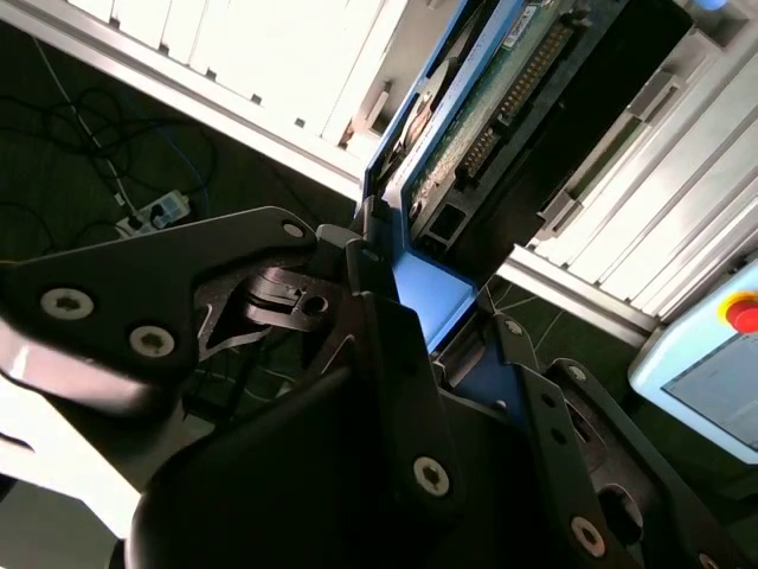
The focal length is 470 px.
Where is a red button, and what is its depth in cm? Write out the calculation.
Location: (743, 313)
Edge pixels: (742, 300), (742, 332)
Apparent span = 332 − 300 = 32 px
True span ≈ 2.8 cm
Depth = focal length × true span / apparent span = 470 × 2.8 / 32 = 41.1 cm
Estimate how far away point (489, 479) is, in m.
0.078
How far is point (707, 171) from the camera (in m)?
0.394
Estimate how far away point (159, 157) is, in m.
1.268
